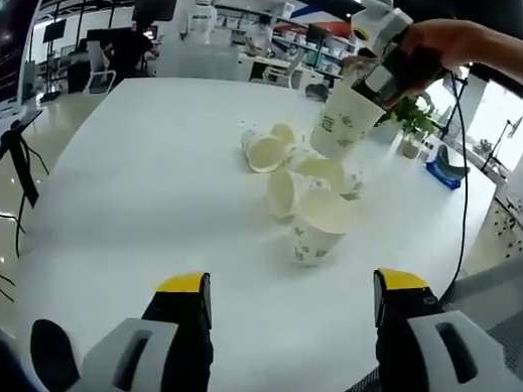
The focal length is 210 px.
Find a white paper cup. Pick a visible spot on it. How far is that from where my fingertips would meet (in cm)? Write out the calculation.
Where the fingertips would meet: pixel (286, 256), depth: about 12.4 cm
White paper cup: pixel (263, 150), depth: about 38.5 cm
Forward = object depth - fingertip depth = 38.5 - 12.4 = 26.1 cm
Right of the fingertips: about -4.7 cm
Down from the fingertips: about -9.4 cm
Straight-line distance = sqrt(forward^2 + right^2 + down^2) = sqrt(26.1^2 + (-4.7)^2 + (-9.4)^2) = 28.1 cm
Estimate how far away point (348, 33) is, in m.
5.067
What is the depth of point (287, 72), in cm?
283.9
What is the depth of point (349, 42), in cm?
515.1
